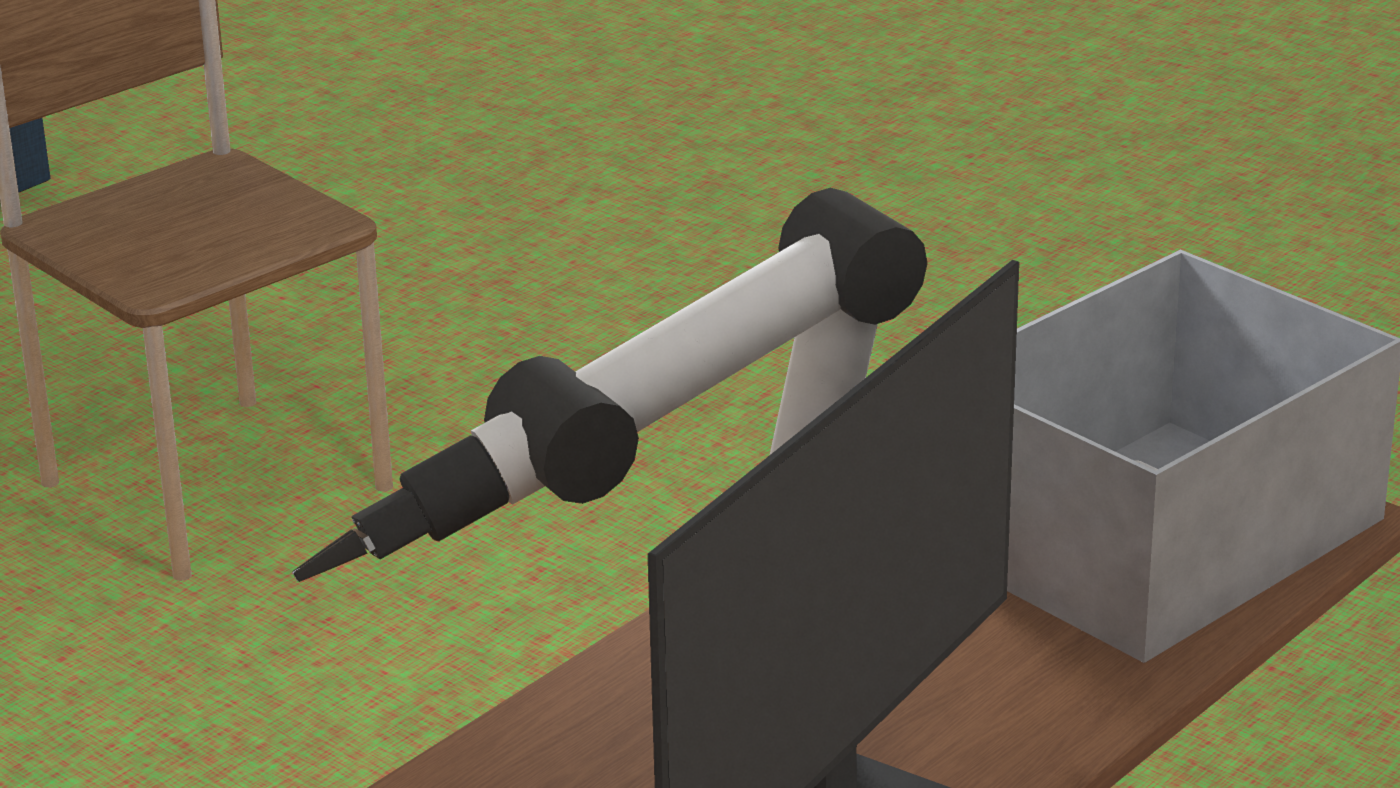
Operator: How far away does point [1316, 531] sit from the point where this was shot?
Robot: Approximately 3.16 m.
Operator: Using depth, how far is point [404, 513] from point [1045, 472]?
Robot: Around 0.76 m.
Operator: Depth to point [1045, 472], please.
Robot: Roughly 3.03 m from the viewpoint.
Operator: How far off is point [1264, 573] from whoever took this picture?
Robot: Roughly 3.12 m.
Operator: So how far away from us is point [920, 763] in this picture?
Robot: Estimated at 2.88 m.
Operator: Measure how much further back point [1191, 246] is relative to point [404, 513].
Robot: It's 2.88 m farther away.
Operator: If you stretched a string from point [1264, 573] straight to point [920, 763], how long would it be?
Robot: 0.48 m or so.
